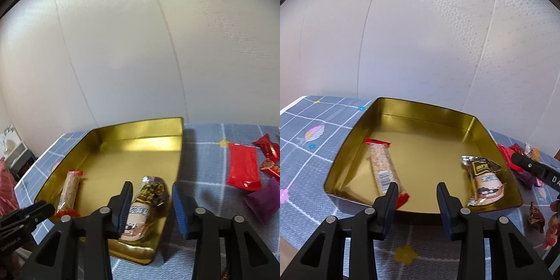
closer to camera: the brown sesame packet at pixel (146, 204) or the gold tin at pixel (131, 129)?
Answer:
The brown sesame packet, I think.
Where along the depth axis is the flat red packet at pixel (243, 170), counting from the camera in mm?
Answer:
Close to 154 mm.
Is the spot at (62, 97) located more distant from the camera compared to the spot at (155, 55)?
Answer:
Yes
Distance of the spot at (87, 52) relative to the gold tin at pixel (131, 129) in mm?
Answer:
It comes to 346 mm.
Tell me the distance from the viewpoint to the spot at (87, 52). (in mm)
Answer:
It's about 379 mm away.
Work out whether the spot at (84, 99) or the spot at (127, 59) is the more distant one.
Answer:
My answer is the spot at (84, 99).
